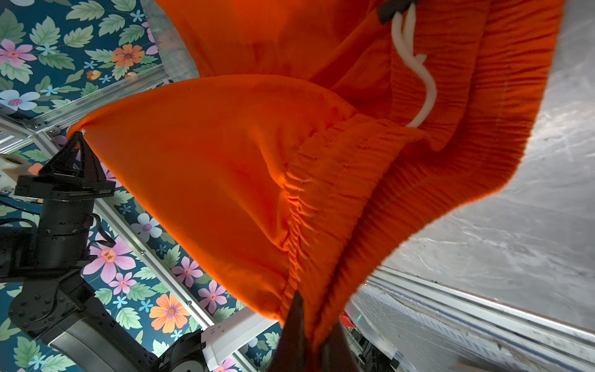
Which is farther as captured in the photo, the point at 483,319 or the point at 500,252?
the point at 483,319

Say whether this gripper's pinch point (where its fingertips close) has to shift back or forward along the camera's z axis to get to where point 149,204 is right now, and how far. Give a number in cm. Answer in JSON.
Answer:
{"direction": "forward", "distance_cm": 8.8}

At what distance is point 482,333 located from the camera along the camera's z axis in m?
0.27

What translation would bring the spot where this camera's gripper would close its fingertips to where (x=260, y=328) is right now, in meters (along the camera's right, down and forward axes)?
(-0.109, 0.250, 0.355)

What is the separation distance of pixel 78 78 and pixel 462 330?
101.2cm

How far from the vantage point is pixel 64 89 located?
22.53 inches

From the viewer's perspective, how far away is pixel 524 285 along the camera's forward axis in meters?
0.18

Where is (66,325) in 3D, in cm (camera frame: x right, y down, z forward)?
(-37.4, 20.7, 31.8)

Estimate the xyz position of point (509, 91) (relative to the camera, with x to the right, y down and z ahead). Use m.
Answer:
(0.101, -0.042, 0.106)

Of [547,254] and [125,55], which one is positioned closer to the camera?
[547,254]

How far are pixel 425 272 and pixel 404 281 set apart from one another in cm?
6.8

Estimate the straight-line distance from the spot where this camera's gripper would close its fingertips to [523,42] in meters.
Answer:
0.15

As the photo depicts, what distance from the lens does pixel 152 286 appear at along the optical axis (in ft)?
2.21

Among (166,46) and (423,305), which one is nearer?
(423,305)

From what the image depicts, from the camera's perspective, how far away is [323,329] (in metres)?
0.07

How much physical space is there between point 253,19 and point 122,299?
2.751ft

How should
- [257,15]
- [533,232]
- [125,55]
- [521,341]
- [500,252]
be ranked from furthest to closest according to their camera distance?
1. [125,55]
2. [521,341]
3. [257,15]
4. [500,252]
5. [533,232]

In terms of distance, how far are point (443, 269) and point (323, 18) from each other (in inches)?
11.27

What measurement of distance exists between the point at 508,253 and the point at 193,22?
0.47 metres

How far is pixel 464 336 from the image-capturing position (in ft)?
1.01

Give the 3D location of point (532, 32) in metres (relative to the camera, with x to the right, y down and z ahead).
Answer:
(0.097, -0.061, 0.091)

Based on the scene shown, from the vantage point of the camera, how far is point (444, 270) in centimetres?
25.6

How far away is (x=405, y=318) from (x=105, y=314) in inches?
22.49

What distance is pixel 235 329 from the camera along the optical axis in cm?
43.2

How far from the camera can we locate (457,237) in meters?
0.21

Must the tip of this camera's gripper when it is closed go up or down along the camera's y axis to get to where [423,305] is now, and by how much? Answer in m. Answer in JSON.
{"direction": "down", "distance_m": 0.141}

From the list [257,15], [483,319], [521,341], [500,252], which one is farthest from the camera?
[483,319]
